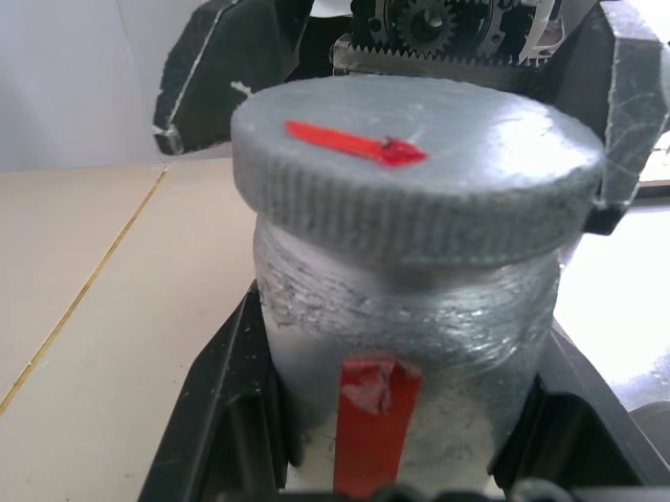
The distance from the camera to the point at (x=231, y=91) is 7.1 centimeters.
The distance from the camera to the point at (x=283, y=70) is 9.3 centimeters.
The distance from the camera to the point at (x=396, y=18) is 10.1 centimeters.
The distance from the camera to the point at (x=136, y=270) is 38.2 centimeters.
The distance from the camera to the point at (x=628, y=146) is 5.5 centimeters.
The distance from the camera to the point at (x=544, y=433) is 6.2 centimeters.
